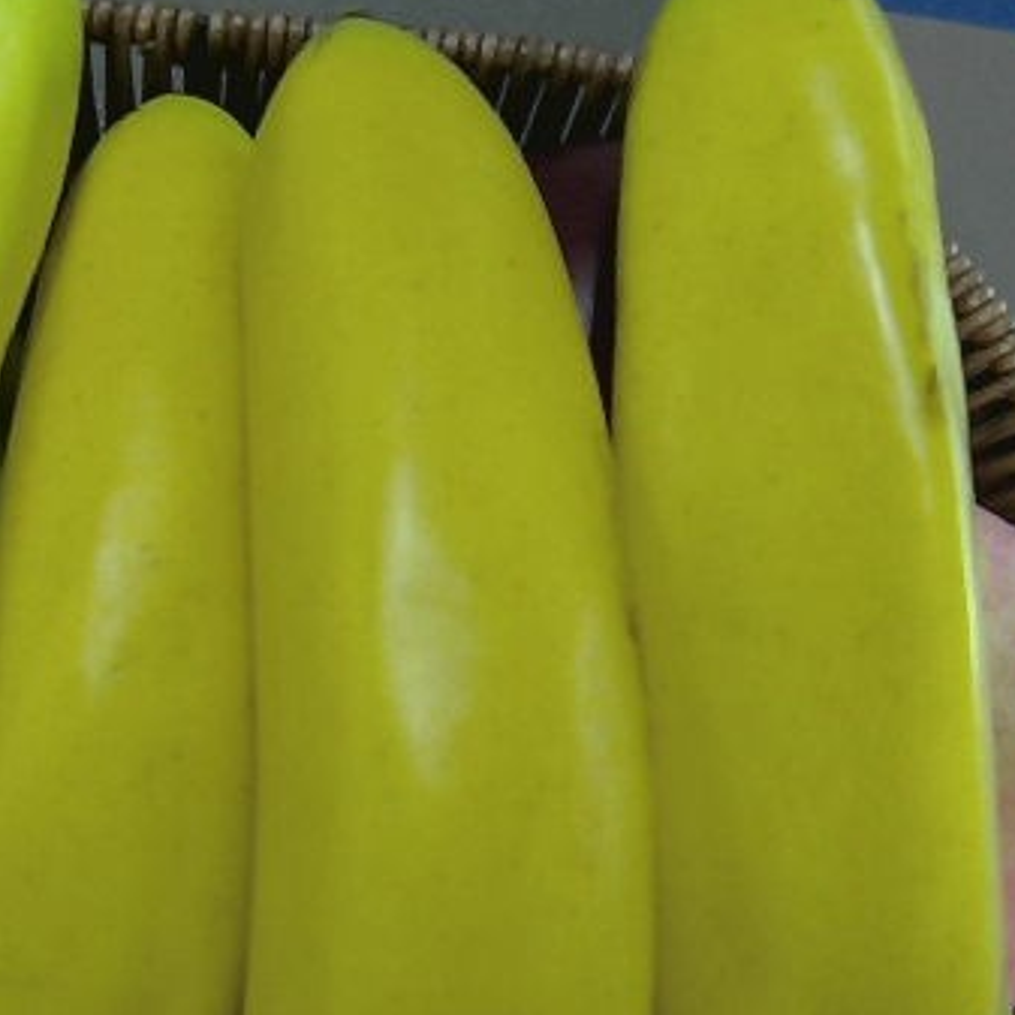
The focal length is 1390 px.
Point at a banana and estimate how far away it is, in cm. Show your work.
Position in the image: (832, 1013)
Edge pixels: (637, 617), (973, 594)
Apparent size = √((973 − 637)² + (617 − 594)²) = 337 px
Physical size ≈ 3.3 cm
Distance = focal length × physical size / apparent size = 1390 × 3.3 / 337 = 13.6 cm
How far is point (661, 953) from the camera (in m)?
0.14
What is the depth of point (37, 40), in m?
0.16
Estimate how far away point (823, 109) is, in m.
0.15
